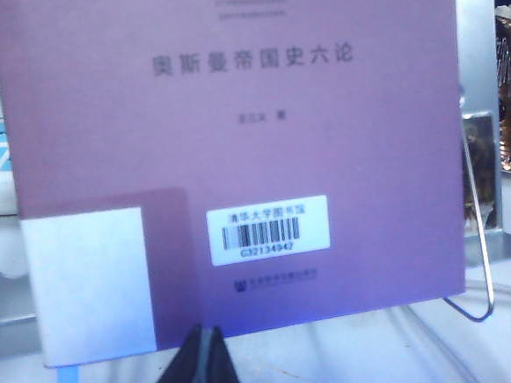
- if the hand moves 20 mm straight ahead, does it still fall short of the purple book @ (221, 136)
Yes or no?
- Yes
